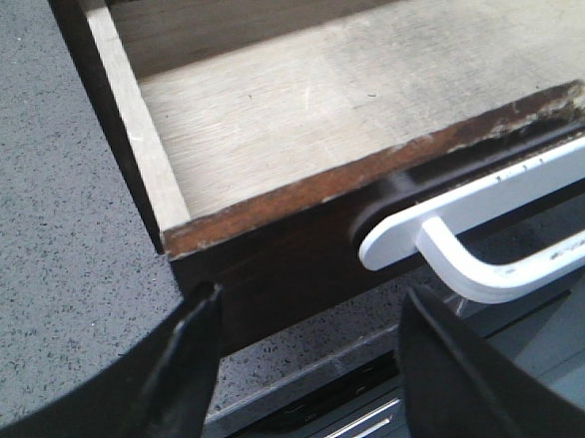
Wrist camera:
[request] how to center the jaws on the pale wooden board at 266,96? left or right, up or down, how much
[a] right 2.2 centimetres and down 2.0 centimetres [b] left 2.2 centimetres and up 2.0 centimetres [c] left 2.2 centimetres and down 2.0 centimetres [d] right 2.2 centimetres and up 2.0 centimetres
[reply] [b] left 2.2 centimetres and up 2.0 centimetres
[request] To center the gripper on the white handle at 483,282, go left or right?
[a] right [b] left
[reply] [a] right
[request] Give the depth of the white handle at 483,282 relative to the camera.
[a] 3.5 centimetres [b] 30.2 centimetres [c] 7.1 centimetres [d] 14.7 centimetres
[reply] [d] 14.7 centimetres
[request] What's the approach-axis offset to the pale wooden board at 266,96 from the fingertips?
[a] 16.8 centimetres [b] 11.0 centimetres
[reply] [a] 16.8 centimetres
